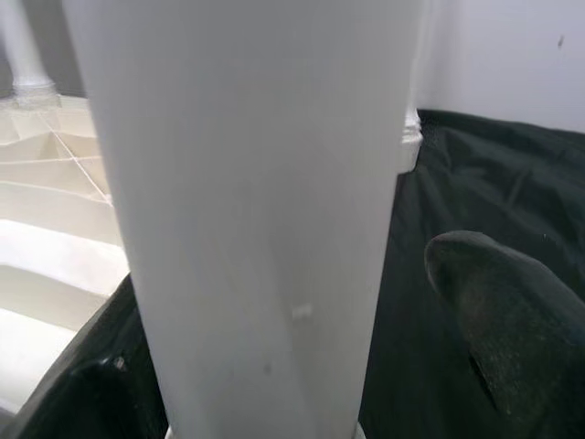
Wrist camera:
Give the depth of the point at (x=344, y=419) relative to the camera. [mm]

69

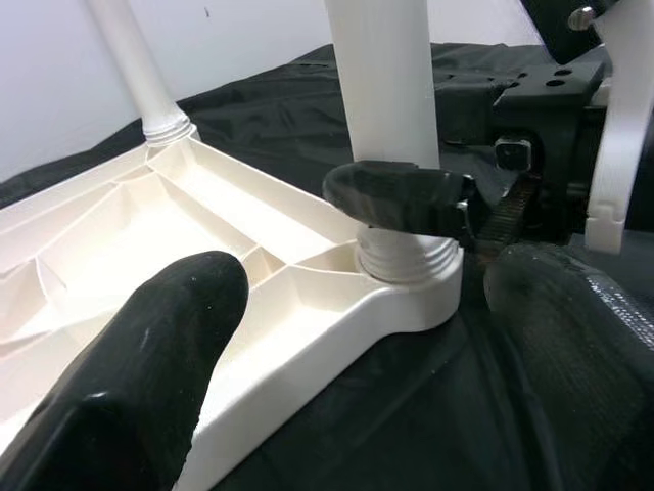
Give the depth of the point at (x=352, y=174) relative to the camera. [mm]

164

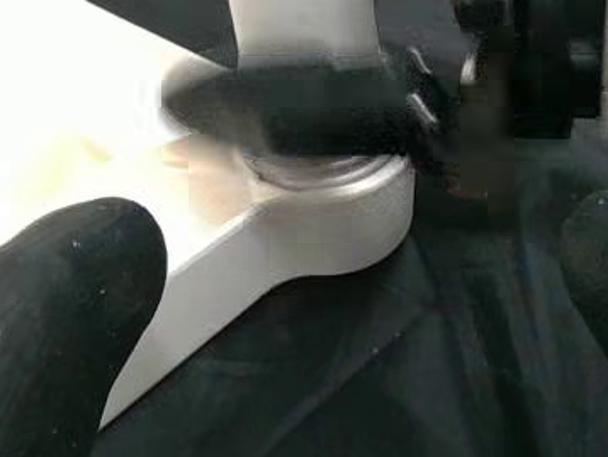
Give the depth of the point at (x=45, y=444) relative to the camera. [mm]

66

